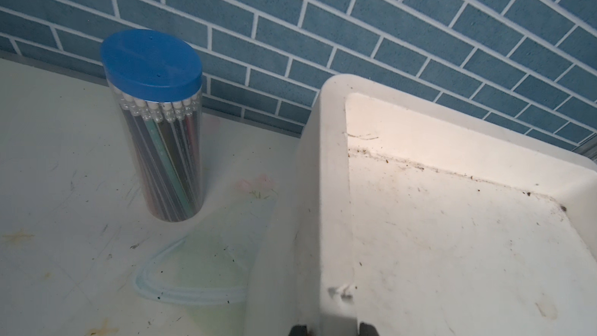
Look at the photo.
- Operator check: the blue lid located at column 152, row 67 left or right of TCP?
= left
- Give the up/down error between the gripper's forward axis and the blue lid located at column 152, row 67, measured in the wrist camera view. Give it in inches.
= up 2.9
